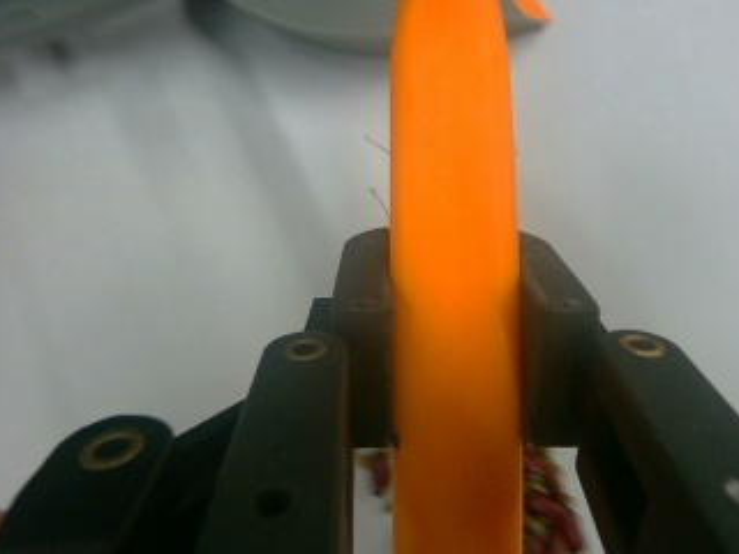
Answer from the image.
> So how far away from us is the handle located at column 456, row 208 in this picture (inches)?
around 2.8 inches
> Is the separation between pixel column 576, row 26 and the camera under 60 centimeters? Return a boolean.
true
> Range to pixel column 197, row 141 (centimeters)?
around 23.1 centimeters
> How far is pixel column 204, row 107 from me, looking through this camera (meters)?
around 0.236 meters
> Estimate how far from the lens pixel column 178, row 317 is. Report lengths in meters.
around 0.207 meters
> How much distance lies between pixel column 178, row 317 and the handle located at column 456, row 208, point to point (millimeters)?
around 165 millimeters
